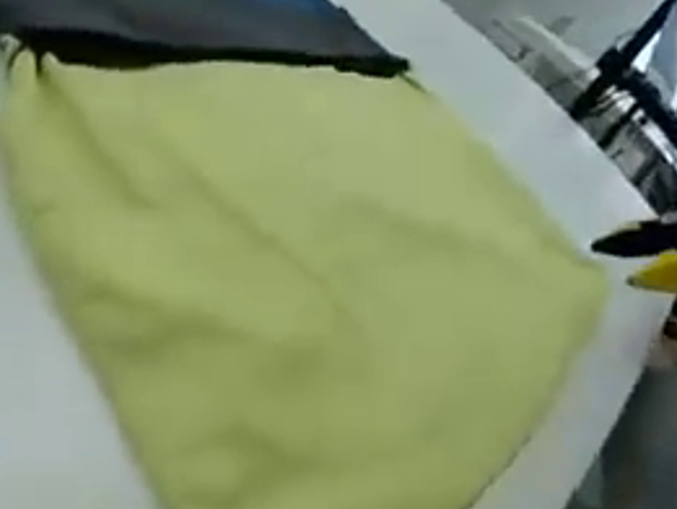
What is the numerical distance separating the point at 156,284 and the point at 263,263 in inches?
1.77

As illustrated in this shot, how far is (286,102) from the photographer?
0.30m

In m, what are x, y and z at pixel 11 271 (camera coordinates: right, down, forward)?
(-0.097, 0.003, 0.143)

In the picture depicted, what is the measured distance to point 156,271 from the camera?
0.17 m

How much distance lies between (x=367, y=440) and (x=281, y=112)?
184 mm

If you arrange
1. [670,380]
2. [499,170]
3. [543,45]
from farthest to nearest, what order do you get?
[543,45] → [499,170] → [670,380]

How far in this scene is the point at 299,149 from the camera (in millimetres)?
270

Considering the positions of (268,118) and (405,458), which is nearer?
(405,458)

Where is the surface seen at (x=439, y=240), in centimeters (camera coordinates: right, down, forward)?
(5.3, -0.8, 28.4)

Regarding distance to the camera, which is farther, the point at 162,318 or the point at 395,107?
the point at 395,107

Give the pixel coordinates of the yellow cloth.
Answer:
[284, 279]

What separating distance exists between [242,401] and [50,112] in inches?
5.32

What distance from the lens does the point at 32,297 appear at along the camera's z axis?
14.2 centimetres

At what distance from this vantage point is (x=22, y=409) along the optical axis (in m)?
0.12

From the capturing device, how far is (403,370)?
20.3cm

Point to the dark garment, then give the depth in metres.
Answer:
[154, 1], 0.305 metres

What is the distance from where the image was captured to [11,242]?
149 mm

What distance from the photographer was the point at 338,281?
217mm

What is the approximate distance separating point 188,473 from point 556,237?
1.112ft
